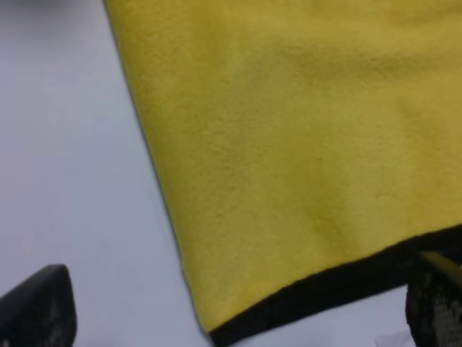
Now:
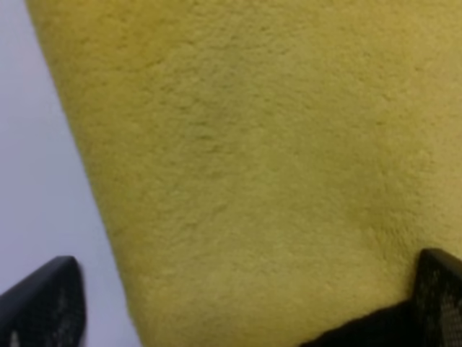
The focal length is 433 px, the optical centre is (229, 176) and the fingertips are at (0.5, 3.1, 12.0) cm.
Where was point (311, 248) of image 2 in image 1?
[286, 232]
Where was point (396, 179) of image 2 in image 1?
[329, 190]
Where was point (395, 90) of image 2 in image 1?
[327, 142]
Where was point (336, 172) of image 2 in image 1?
[296, 188]
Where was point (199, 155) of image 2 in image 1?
[224, 177]
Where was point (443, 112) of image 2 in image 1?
[353, 154]
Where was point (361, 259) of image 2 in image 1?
[314, 237]
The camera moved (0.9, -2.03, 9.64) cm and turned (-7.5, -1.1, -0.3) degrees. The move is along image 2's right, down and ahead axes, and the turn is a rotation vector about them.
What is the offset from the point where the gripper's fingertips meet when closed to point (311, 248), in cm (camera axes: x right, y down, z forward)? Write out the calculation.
In image 1: (286, 232)
Lens distortion: small
With the camera's turn undone = (286, 232) rotated by (7.5, 1.1, 0.3) degrees = (294, 175)
Shift in y = 175 - 248 = -73 px
Pixels from centre = 175 - 176 = -1 px
Depth = (focal length * move down - pixels from centre * move ahead) / shift = (433 * (-2.03) - (-1) * 9.64) / (-73) = (-878.99 - (-9.64)) / (-73) = -869.35 / (-73) = 11.9 cm
Right of the camera = (x - centre x) * depth / focal length = (311 - 229) * 11.9 / 433 = 2.3 cm
Down from the camera = (y - centre y) * depth / focal length = (248 - 176) * 11.9 / 433 = 2.0 cm
From the fingertips = (right, down, depth) - fingertips = (2.3, 2.0, 11.9) - (0.5, 3.1, 12.0) = (1.8, -1.1, -0.1) cm
Would closing now pinch that exact spot? maybe
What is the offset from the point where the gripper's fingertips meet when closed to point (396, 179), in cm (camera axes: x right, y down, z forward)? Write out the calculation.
In image 1: (329, 190)
Lens distortion: small
With the camera's turn undone = (329, 190) rotated by (7.5, 1.1, 0.3) degrees = (338, 134)
Shift in x = 338 - 396 = -58 px
Pixels from centre = 338 - 229 = 109 px
Depth = (focal length * move right - pixels from centre * move ahead) / shift = (433 * 0.9 - 109 * 9.64) / (-58) = (389.7 - 1050.76) / (-58) = -661.06 / (-58) = 11.4 cm
Right of the camera = (x - centre x) * depth / focal length = (396 - 229) * 11.4 / 433 = 4.4 cm
Down from the camera = (y - centre y) * depth / focal length = (179 - 176) * 11.4 / 433 = 0.1 cm
From the fingertips = (right, down, depth) - fingertips = (4.4, 0.1, 11.4) - (0.5, 3.1, 12.0) = (3.9, -3.0, -0.6) cm
Would closing now pinch that exact spot? no
